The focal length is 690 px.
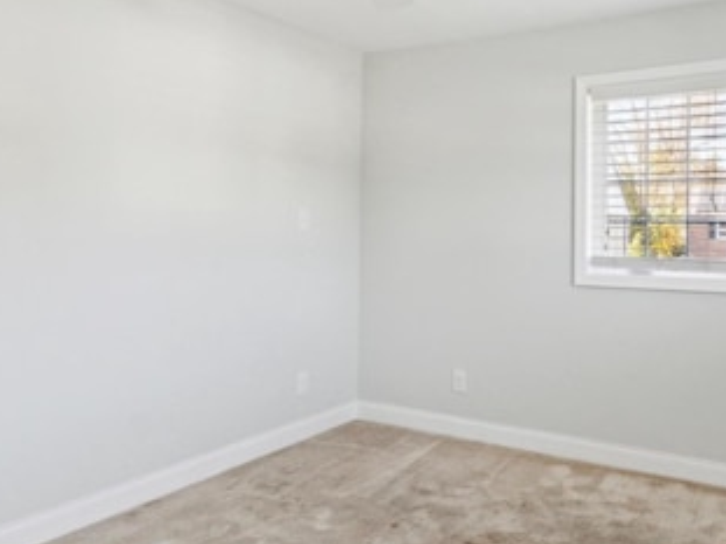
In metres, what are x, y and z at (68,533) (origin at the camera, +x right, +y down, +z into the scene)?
(-1.18, 1.06, 3.02)

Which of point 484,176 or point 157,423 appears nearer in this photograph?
point 157,423

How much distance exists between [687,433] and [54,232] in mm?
3077

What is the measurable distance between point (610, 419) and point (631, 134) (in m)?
1.54

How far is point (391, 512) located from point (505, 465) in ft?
2.75

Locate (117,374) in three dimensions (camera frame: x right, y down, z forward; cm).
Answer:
(-106, 44, 320)

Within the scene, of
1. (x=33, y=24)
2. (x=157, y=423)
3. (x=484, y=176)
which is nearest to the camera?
(x=33, y=24)

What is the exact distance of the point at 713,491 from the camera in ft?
10.6

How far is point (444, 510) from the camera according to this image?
123 inches

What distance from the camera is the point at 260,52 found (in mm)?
3752

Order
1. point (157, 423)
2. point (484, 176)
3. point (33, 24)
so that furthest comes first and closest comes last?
point (484, 176), point (157, 423), point (33, 24)

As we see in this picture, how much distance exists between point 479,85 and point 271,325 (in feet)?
6.08

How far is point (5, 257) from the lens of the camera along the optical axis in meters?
2.79

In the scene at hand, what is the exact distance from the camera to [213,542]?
9.49 ft

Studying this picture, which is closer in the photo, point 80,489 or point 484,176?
point 80,489

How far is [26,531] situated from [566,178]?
299cm

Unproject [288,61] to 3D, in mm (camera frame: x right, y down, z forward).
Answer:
(-411, -1206, 3929)

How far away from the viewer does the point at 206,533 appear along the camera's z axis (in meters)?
2.97

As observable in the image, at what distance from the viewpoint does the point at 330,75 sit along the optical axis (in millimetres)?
4235

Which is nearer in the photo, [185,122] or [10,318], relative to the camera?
[10,318]

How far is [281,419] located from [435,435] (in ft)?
3.06

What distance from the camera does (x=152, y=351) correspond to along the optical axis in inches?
131

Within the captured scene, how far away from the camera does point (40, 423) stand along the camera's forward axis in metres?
2.94
